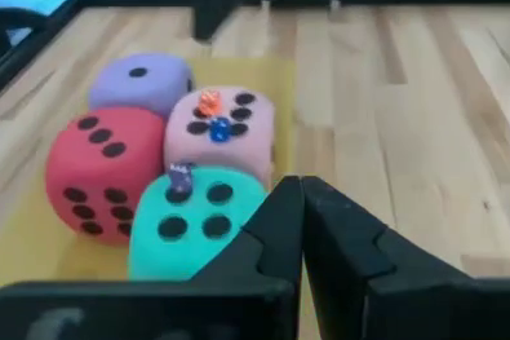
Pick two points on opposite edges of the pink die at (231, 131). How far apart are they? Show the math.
Actual size ≈ 8.2 cm
Endpoints: (169, 120), (274, 140)
Size in pixels = √((274 - 169)² + (140 - 120)²) = 107 px
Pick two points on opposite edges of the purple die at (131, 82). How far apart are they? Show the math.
Actual size ≈ 8.4 cm
Endpoints: (96, 78), (191, 89)
Size in pixels = √((191 - 96)² + (89 - 78)²) = 96 px
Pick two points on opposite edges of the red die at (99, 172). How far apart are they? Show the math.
Actual size ≈ 10.1 cm
Endpoints: (72, 228), (132, 108)
Size in pixels = √((132 - 72)² + (228 - 108)²) = 134 px
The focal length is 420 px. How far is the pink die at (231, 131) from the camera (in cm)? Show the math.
Depth = focal length × actual size / size in pixels = 420 × 8.2 / 107 = 32.2 cm
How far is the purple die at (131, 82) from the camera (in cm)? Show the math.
Depth = focal length × actual size / size in pixels = 420 × 8.4 / 96 = 36.8 cm
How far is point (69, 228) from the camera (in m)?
0.344
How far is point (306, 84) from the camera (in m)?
0.492
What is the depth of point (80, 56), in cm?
56.7
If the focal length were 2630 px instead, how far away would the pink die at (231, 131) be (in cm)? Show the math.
Depth = focal length × actual size / size in pixels = 2630 × 8.2 / 107 = 201.6 cm
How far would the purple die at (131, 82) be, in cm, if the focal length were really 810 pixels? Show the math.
Depth = focal length × actual size / size in pixels = 810 × 8.4 / 96 = 70.9 cm
